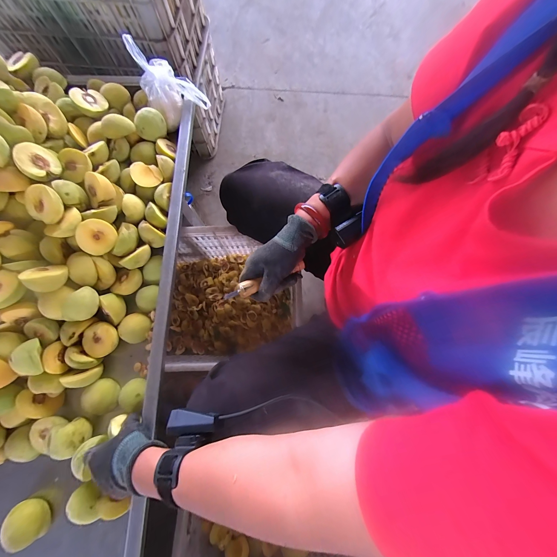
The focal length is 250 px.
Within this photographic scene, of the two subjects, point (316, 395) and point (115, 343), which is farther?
point (115, 343)

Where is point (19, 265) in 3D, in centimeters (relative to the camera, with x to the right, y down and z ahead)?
(-43.2, -2.1, 41.4)

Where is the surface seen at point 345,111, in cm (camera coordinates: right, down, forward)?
(27.5, -68.1, 101.2)

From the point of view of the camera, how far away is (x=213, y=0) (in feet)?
3.191

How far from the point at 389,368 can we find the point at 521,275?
0.620 ft

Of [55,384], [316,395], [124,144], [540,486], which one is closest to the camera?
[540,486]

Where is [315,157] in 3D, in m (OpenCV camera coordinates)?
(0.149, -0.482, 0.992)

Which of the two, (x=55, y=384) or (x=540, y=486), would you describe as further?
(x=55, y=384)

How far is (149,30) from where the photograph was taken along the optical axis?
57.3cm

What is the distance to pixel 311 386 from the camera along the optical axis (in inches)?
15.25

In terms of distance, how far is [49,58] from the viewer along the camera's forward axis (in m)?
0.679

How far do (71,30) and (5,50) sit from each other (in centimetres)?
25.1

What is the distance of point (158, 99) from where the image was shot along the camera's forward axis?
0.516 meters

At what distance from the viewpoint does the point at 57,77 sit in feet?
1.761

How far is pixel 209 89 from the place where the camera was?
865 millimetres

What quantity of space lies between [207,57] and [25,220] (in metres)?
0.747

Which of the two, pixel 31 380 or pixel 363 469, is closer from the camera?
pixel 363 469

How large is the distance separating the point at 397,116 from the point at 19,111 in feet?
2.086

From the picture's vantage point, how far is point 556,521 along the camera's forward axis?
0.358 feet

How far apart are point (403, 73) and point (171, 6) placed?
0.926 m

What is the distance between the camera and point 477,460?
0.437 ft

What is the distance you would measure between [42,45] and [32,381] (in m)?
0.835

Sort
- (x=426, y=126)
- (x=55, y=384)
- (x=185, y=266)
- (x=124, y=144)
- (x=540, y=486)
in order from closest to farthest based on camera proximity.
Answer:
1. (x=540, y=486)
2. (x=426, y=126)
3. (x=55, y=384)
4. (x=124, y=144)
5. (x=185, y=266)
